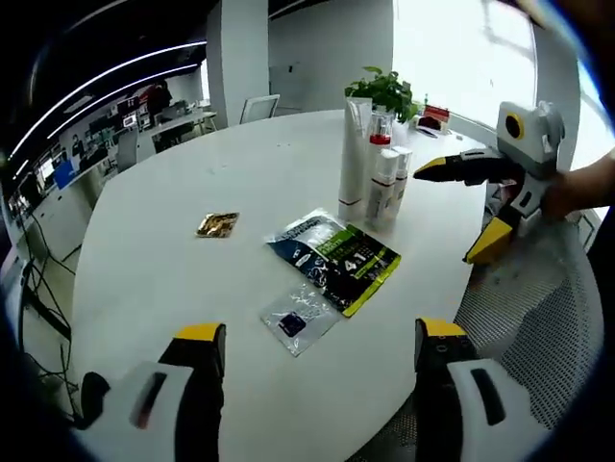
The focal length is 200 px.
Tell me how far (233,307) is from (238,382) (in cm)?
8.9

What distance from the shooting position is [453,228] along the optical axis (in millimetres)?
312

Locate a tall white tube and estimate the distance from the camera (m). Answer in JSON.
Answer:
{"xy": [355, 154], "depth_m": 0.253}

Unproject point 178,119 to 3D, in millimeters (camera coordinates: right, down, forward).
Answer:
(-1940, -1601, 2145)

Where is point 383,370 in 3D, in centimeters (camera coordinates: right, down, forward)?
(7.0, 13.6, 15.5)

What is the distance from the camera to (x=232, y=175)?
1.525ft

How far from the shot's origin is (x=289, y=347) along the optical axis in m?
0.177

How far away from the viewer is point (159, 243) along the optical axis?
0.937 feet

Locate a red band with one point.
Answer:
(381, 140)

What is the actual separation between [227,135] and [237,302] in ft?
2.789

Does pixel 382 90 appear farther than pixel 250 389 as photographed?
Yes

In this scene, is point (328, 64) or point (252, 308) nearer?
point (252, 308)

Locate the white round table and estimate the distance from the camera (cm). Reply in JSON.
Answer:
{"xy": [173, 260], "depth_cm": 25.9}

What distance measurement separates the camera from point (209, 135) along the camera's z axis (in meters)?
0.863

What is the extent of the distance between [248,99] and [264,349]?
1246 mm

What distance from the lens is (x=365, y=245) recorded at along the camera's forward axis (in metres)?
0.279

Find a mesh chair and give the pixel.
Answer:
[538, 308]

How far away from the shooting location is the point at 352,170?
271 millimetres

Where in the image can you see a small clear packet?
(298, 320)

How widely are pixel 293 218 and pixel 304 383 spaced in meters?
0.247

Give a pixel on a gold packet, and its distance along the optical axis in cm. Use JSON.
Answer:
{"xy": [218, 224], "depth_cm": 32.1}

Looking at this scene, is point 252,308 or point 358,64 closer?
point 252,308

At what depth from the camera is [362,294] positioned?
0.223 m
